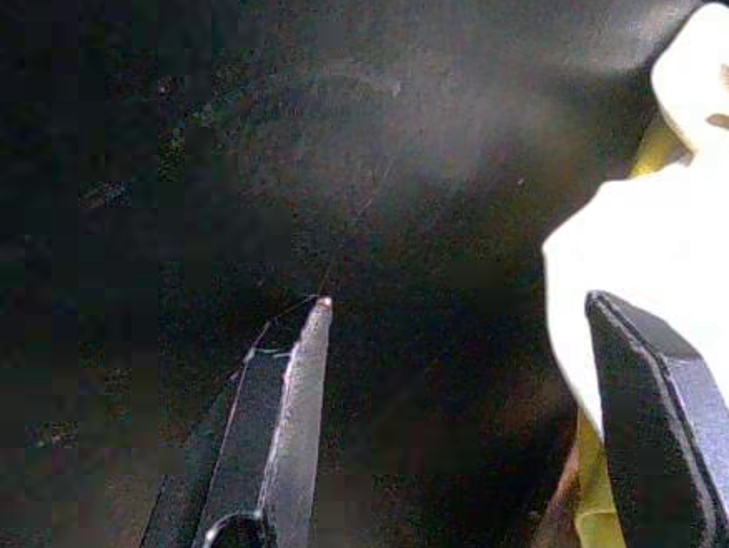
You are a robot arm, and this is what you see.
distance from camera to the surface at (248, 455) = 7.4 centimetres
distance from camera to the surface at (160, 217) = 8.6 centimetres
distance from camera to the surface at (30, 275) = 7.7 centimetres
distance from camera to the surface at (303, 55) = 8.8 centimetres
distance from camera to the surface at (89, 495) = 10.6 centimetres
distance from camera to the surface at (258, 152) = 9.2 centimetres
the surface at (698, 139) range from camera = 20.0 centimetres
